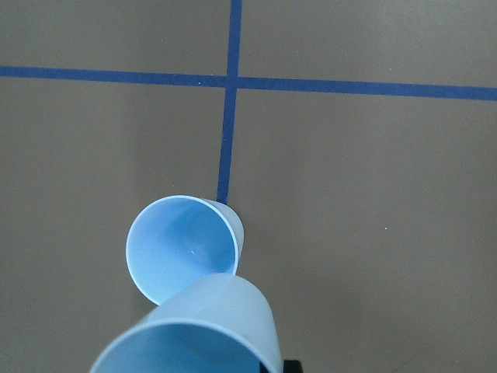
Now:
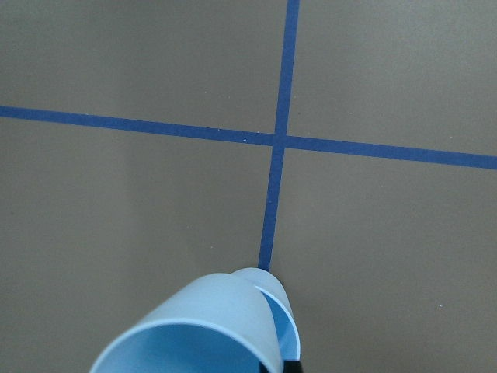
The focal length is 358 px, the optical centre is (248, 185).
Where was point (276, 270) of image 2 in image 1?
[232, 203]
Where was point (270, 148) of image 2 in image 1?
[223, 89]
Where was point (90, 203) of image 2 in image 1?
[62, 150]
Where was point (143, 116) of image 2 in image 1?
[106, 67]
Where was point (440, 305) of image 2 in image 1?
[384, 228]
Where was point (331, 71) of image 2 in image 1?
[277, 13]
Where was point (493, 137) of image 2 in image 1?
[429, 66]
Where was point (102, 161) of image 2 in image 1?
[72, 110]
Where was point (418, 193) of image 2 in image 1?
[361, 124]
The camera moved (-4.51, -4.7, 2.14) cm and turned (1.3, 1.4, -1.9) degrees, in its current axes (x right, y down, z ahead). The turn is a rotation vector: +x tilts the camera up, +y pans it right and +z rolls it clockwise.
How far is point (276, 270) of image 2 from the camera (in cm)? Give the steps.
In image 1: (232, 203)
Lens distortion: small
Corrected for the turn = (232, 203) rotated by (-1.3, -1.4, 1.9) degrees = (222, 210)
Disparity in y = 210 - 270 = -60 px
Pixels from centre = 210 - 185 = 25 px
Depth = (focal length * move down - pixels from centre * move ahead) / disparity = (358 * (-4.7) - 25 * 2.14) / (-60) = (-1682.6 - 53.5) / (-60) = -1736.1 / (-60) = 28.9 cm
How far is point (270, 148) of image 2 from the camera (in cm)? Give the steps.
In image 1: (223, 89)
Lens distortion: small
Corrected for the turn = (223, 89) rotated by (-1.3, -1.4, 1.9) degrees = (217, 97)
Disparity in x = 217 - 270 = -53 px
Pixels from centre = 217 - 248 = -31 px
Depth = (focal length * move right - pixels from centre * move ahead) / disparity = (358 * (-4.51) - (-31) * 2.14) / (-53) = (-1614.58 - (-66.34)) / (-53) = -1548.24 / (-53) = 29.2 cm
